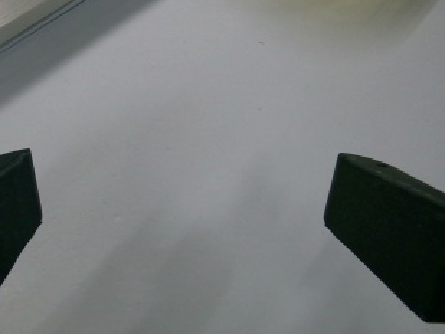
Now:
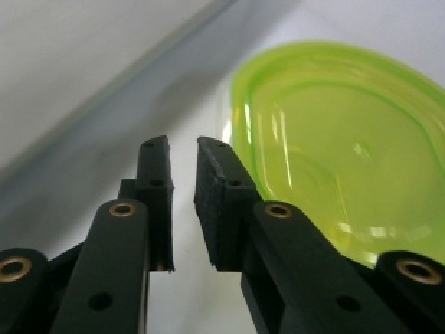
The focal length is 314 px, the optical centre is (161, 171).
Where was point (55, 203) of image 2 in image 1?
[92, 21]
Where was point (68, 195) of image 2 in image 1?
[101, 17]
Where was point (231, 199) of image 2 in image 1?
on the gripper
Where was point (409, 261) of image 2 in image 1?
on the gripper
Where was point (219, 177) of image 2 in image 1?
on the gripper
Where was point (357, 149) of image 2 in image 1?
out of view
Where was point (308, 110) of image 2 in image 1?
out of view
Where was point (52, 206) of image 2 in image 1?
[90, 22]
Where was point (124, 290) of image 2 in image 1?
on the gripper
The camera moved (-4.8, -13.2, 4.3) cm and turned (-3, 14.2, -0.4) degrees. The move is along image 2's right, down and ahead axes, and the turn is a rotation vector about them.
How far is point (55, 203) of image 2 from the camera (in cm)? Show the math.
Match in image 1: (92, 21)
Lens distortion: small
Corrected for the turn = (92, 21) rotated by (3, -14.2, 0.4) degrees = (2, -16)
Shift in y = -16 - 203 = -219 px
Pixels from centre = -16 - 171 = -187 px
Depth = (focal length · move down - pixels from centre · move ahead) / shift = (314 · (-13.2) - (-187) · 4.3) / (-219) = (-4144.8 - (-804.1)) / (-219) = -3340.7 / (-219) = 15.3 cm
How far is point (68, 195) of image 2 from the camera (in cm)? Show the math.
Match in image 1: (101, 17)
Lens distortion: small
Corrected for the turn = (101, 17) rotated by (3, -14.2, 0.4) degrees = (13, -19)
Shift in y = -19 - 195 = -214 px
Pixels from centre = -19 - 171 = -190 px
Depth = (focal length · move down - pixels from centre · move ahead) / shift = (314 · (-13.2) - (-190) · 4.3) / (-214) = (-4144.8 - (-817)) / (-214) = -3327.8 / (-214) = 15.6 cm
